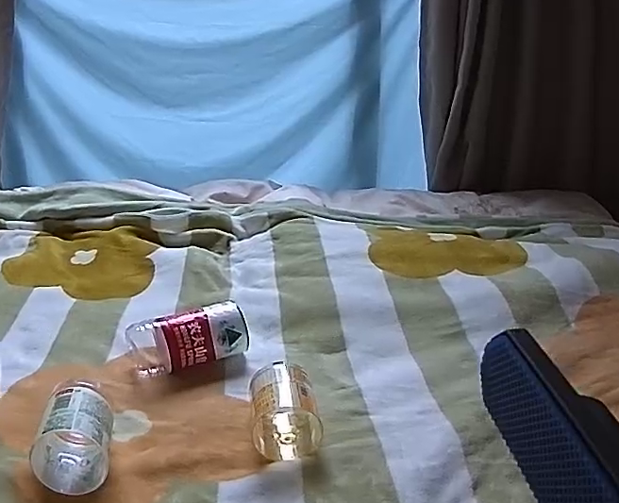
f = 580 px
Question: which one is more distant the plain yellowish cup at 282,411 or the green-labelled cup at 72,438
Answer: The plain yellowish cup

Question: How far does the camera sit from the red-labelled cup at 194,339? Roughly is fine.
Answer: Approximately 57 cm

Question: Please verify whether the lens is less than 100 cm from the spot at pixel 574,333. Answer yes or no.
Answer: Yes

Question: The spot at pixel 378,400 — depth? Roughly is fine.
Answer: Approximately 54 cm

